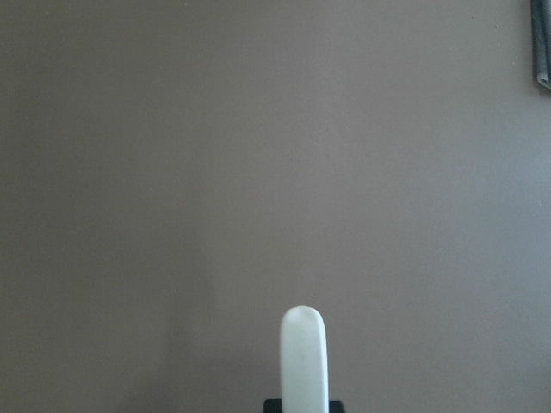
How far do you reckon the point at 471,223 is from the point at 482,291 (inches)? 2.0 inches.
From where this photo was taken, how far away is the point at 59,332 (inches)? 8.6 inches.
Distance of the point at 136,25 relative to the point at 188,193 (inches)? 4.9 inches.
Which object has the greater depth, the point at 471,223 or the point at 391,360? The point at 471,223.
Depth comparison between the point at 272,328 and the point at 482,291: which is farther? The point at 482,291.
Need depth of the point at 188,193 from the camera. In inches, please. 10.1 inches.
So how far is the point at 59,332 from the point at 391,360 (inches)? 8.0 inches.
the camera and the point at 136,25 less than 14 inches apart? Yes.
